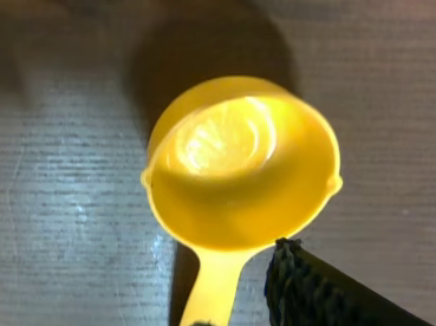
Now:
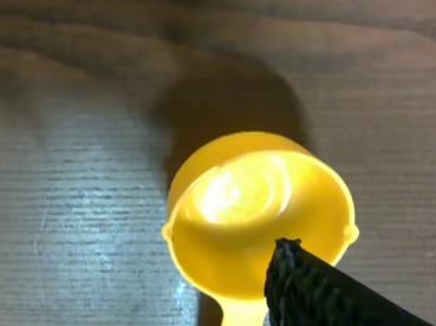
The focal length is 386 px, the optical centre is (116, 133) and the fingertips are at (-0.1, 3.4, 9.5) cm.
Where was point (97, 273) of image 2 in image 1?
[72, 224]
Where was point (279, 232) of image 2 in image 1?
[261, 184]
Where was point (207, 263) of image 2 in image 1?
[186, 215]
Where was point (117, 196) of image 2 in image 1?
[95, 144]
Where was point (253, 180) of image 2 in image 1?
[237, 128]
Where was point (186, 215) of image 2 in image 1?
[165, 163]
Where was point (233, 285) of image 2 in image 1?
[212, 237]
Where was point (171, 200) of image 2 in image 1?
[151, 147]
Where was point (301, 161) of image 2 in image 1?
[290, 108]
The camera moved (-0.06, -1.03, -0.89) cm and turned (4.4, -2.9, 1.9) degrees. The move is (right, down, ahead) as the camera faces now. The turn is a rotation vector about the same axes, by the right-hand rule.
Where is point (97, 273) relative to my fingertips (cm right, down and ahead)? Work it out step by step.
In image 1: (72, 224)
Lens distortion: small
Corrected for the turn = (72, 224) rotated by (-4.4, 2.9, -1.9) degrees = (95, 257)
Parallax in y = 257 − 273 = -16 px
Pixels from centre = 257 − 133 = 124 px
Depth = (focal length × move down − pixels from centre × move ahead) / parallax = (386 × (-1.03) − 124 × (-0.89)) / (-16) = (-397.58 − (-110.36)) / (-16) = -287.22 / (-16) = 18.0 cm
Right of the camera = (x − centre x) × depth / focal length = (97 − 116) × 18.0 / 386 = -0.9 cm
Down from the camera = (y − centre y) × depth / focal length = (273 − 133) × 18.0 / 386 = 6.5 cm
Offset = (right, down, depth) − fingertips = (-0.9, 6.5, 18.0) − (-0.1, 3.4, 9.5) = (-0.8, 3.1, 8.5) cm
Between the fingers? no
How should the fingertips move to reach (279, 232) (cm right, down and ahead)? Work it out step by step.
In image 1: (261, 184)
Lens distortion: small
Corrected for the turn = (261, 184) rotated by (-4.4, 2.9, -1.9) degrees = (288, 211)
Parallax in y = 211 − 232 = -21 px
Pixels from centre = 211 − 133 = 78 px
Depth = (focal length × move down − pixels from centre × move ahead) / parallax = (386 × (-1.03) − 78 × (-0.89)) / (-21) = (-397.58 − (-69.42)) / (-21) = -328.16 / (-21) = 15.6 cm
Right of the camera = (x − centre x) × depth / focal length = (279 − 116) × 15.6 / 386 = 6.6 cm
Down from the camera = (y − centre y) × depth / focal length = (232 − 133) × 15.6 / 386 = 4.0 cm
Offset = (right, down, depth) − fingertips = (6.6, 4.0, 15.6) − (-0.1, 3.4, 9.5) = (6.7, 0.6, 6.1) cm
Between the fingers? no
